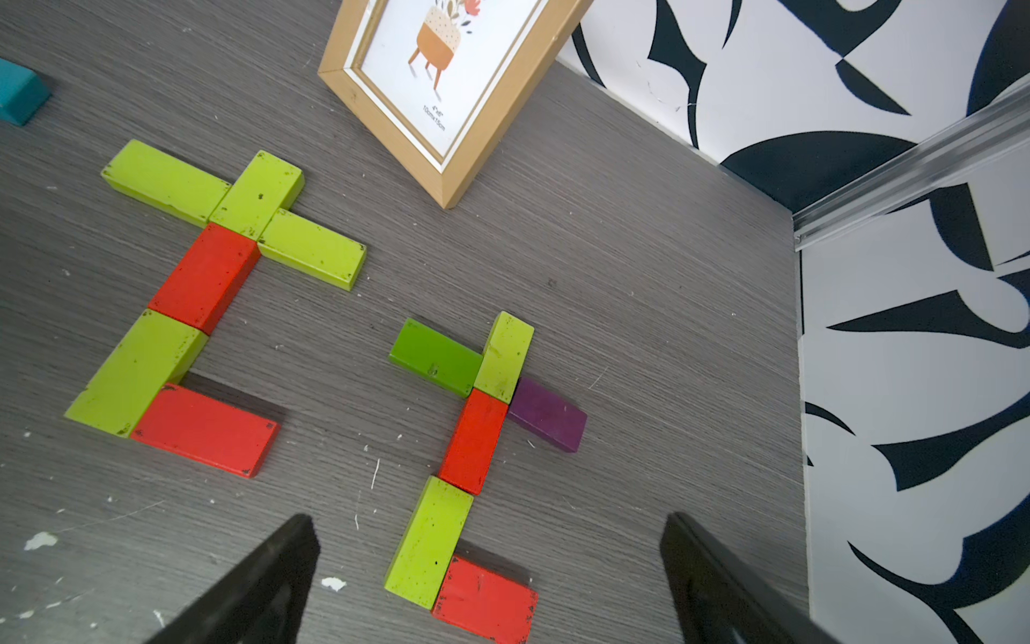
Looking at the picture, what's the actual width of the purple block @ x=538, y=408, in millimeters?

31 mm.

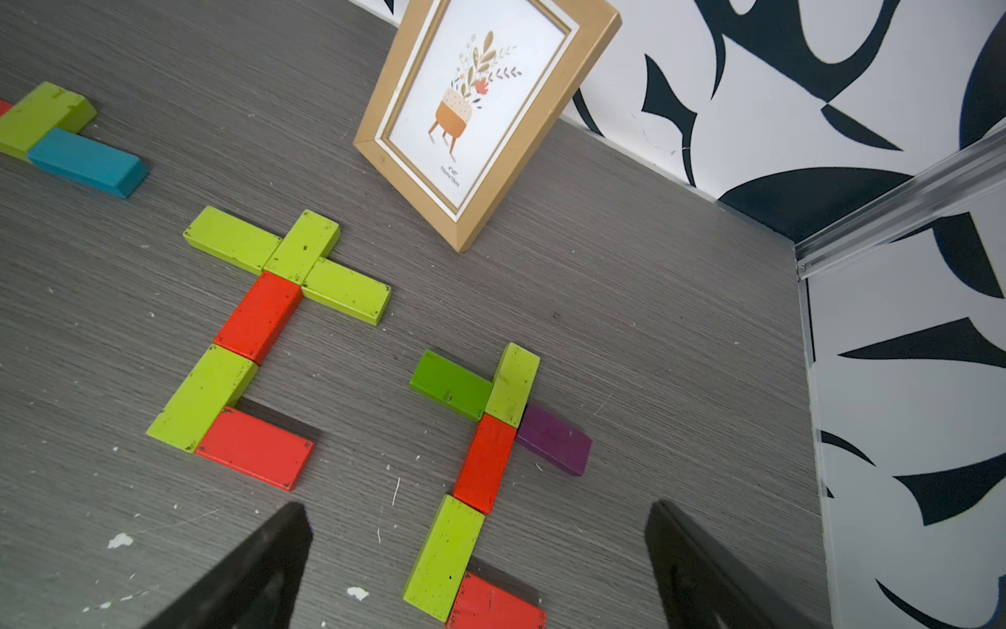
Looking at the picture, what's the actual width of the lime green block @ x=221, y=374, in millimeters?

30 mm.

